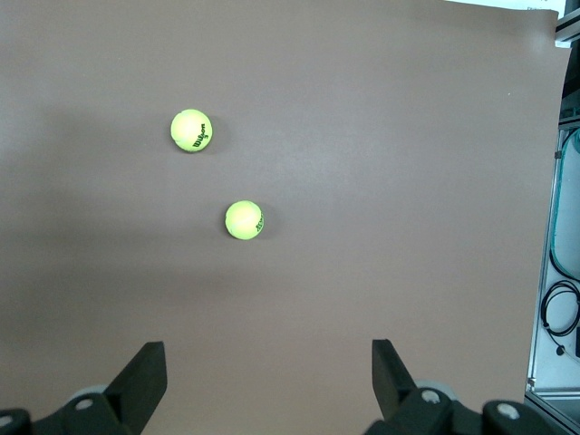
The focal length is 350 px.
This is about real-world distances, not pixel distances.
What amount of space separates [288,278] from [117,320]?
325mm

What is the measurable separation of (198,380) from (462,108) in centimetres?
73.8

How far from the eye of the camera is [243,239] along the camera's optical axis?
2.150ft

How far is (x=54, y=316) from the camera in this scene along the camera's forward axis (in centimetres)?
62.6

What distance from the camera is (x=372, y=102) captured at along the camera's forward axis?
662 millimetres

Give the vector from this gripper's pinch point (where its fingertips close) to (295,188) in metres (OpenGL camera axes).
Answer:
(0.018, 0.116, -0.495)

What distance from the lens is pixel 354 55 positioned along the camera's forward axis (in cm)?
64.9

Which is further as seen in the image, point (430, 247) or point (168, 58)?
point (430, 247)

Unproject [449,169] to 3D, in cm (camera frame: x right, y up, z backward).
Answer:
(31.3, 9.9, -69.3)

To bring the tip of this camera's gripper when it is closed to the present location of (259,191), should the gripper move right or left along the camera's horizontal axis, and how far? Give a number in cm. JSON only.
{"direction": "left", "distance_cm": 4.9}

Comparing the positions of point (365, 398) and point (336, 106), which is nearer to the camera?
point (336, 106)

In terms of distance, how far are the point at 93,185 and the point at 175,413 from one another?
45.6 centimetres

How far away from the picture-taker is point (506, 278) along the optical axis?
28.79 inches

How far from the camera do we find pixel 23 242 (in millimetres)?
608

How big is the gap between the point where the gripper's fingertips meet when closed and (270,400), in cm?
60.8

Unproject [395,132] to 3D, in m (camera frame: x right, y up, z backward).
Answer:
(0.199, 0.166, -0.672)

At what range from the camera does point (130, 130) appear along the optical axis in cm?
61.3

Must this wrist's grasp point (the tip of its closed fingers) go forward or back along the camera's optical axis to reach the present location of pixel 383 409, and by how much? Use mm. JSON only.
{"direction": "back", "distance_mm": 32}

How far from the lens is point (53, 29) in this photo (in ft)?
1.914

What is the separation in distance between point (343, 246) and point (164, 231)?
0.335 meters

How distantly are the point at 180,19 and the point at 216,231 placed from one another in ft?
1.238

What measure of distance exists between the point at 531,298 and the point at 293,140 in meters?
0.607

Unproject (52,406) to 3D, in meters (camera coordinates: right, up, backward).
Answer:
(-0.442, -0.345, -0.640)

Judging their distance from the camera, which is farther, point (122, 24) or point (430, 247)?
point (430, 247)

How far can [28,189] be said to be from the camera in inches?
23.68
